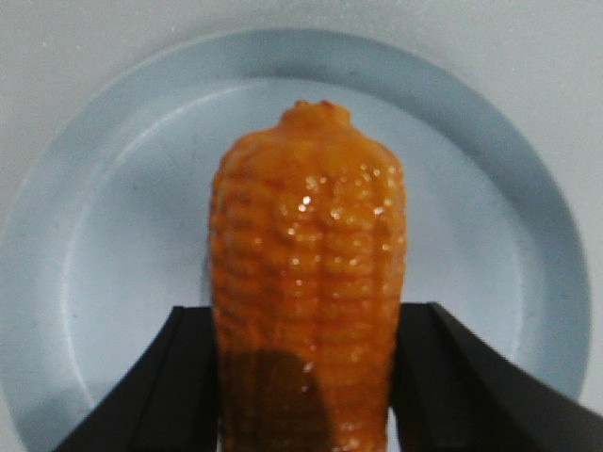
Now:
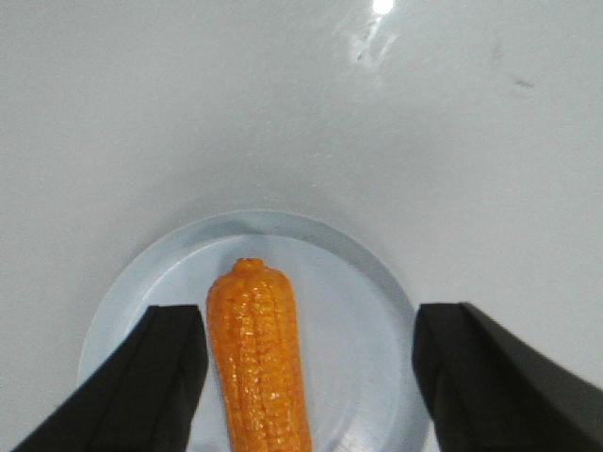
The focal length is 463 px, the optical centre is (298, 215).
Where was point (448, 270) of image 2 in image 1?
out of view
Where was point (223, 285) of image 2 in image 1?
[263, 150]
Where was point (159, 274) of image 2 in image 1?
[145, 124]
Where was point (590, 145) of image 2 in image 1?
out of view
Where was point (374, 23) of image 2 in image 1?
out of view
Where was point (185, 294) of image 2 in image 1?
[188, 166]
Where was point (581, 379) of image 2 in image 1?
on the gripper
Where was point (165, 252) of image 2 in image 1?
[158, 86]
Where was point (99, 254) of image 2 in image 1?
[45, 76]
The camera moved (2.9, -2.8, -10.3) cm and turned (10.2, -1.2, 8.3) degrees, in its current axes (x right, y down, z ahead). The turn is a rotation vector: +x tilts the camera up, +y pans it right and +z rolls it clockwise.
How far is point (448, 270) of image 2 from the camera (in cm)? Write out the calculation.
In image 1: out of view, so can't triangulate
Depth by eye ≈ 25.7 cm
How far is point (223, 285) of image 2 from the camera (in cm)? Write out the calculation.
In image 1: (263, 150)
Lens distortion: small
Corrected for the turn = (263, 150) rotated by (-10.2, 1.2, -8.3) degrees = (270, 238)
Shift in x = 270 - 223 = 47 px
Pixels from centre = 270 - 298 = -28 px
Depth = (focal length · move right - pixels from centre · move ahead) / shift = (463 · 2.9 - (-28) · (-10.3)) / 47 = (1342.7 - 288.4) / 47 = 1054.3 / 47 = 22.4 cm
